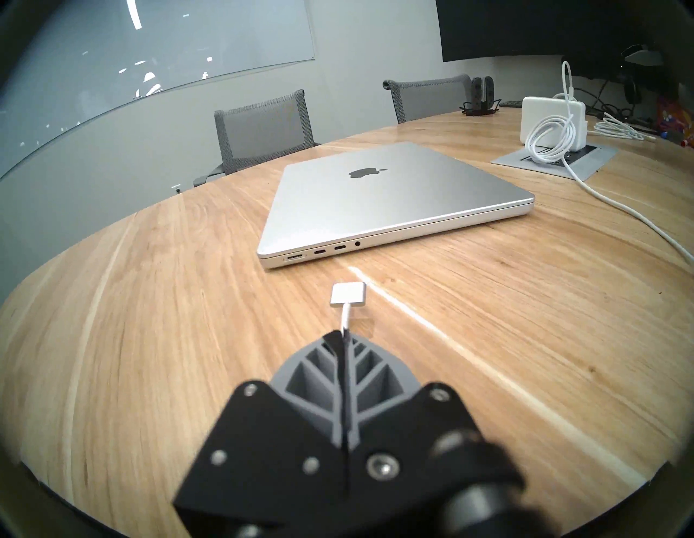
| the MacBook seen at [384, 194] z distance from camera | 24.5cm |
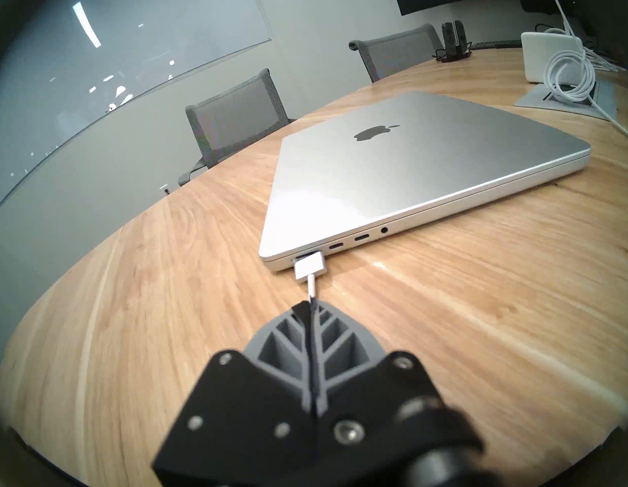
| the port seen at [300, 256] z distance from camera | 14.9cm |
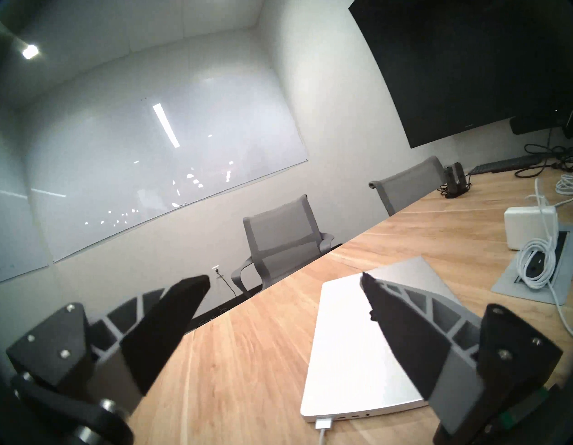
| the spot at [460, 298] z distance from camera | 30.3cm |
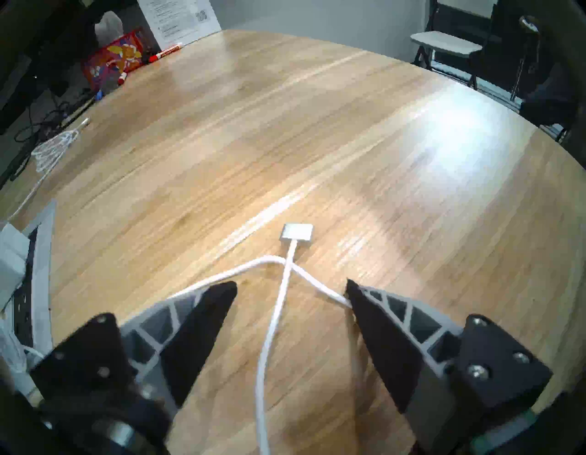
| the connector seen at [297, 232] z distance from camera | 13.9cm |
